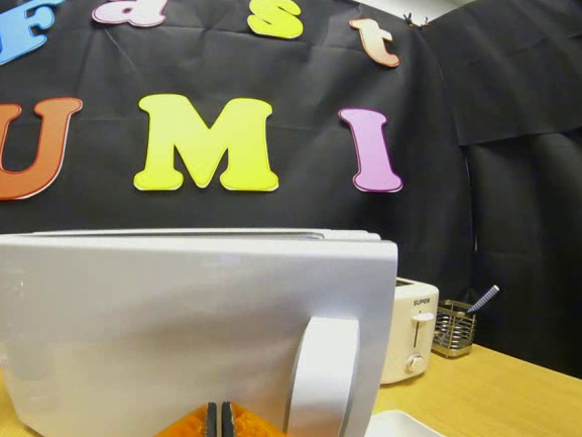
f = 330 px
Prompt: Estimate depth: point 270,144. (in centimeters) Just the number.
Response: 79.3

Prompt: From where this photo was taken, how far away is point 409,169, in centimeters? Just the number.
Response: 89.6

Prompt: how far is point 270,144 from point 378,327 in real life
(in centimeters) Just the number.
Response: 71.7

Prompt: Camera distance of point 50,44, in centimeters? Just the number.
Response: 57.9

